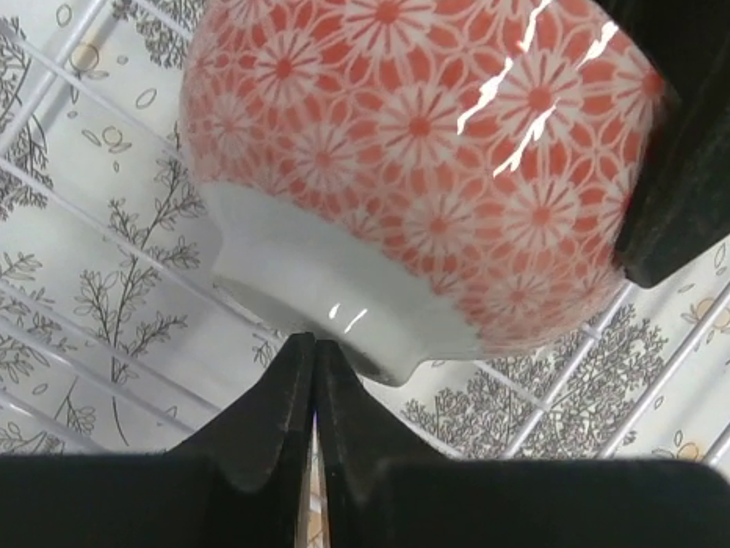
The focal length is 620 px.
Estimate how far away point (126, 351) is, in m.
0.214
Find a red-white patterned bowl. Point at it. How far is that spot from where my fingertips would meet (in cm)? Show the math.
Where the fingertips would meet: at (314, 351), depth ≈ 14.9 cm
Red-white patterned bowl: at (417, 118), depth ≈ 9.5 cm
Ahead = object depth - fingertip depth = 9.5 - 14.9 = -5.4 cm
Right of the fingertips ≈ 1.6 cm
Down from the fingertips ≈ -4.2 cm
Total distance = √(ahead² + right² + down²) = √((-5.4)² + 1.6² + (-4.2)²) = 7.0 cm
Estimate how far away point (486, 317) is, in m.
0.112
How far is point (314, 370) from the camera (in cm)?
11.9
